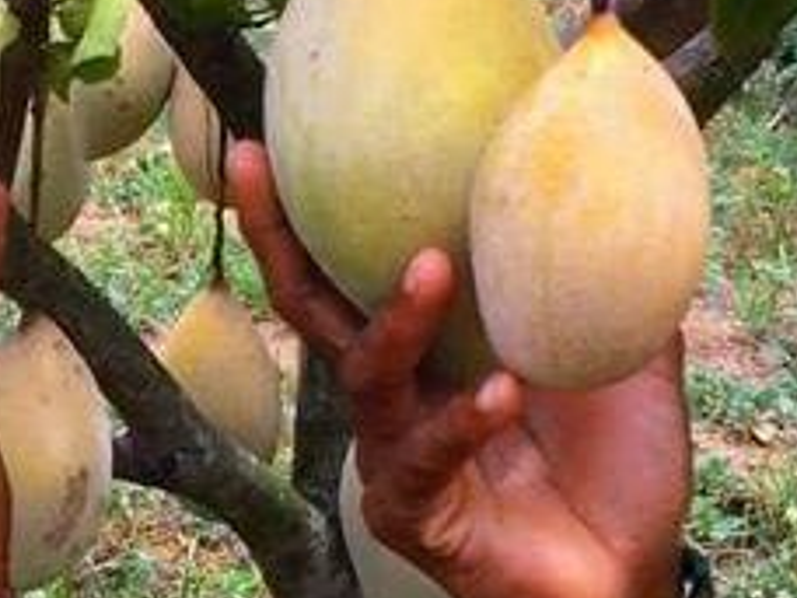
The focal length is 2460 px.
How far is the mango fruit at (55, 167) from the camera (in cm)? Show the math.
Opposite edges: (68, 103), (41, 235)
True size ≈ 7.6 cm
Size in the image = √((68 − 41)² + (235 − 103)²) = 135 px
Distance from the camera = focal length × true size / size in the image = 2460 × 7.6 / 135 = 138.5 cm
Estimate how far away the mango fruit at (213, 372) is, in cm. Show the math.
Opposite edges: (179, 313), (281, 444)
True size ≈ 10.7 cm
Size in the image = √((281 − 179)² + (444 − 313)²) = 166 px
Distance from the camera = focal length × true size / size in the image = 2460 × 10.7 / 166 = 158.6 cm
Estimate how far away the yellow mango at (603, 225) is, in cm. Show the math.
Opposite edges: (596, 13), (596, 387)
True size ≈ 12.0 cm
Size in the image = 387 − 13 = 374 px
Distance from the camera = focal length × true size / size in the image = 2460 × 12.0 / 374 = 78.9 cm
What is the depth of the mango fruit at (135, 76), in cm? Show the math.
Opposite edges: (164, 38), (83, 147)
True size ≈ 8.3 cm
Size in the image = √((164 − 83)² + (147 − 38)²) = 136 px
Distance from the camera = focal length × true size / size in the image = 2460 × 8.3 / 136 = 150.1 cm
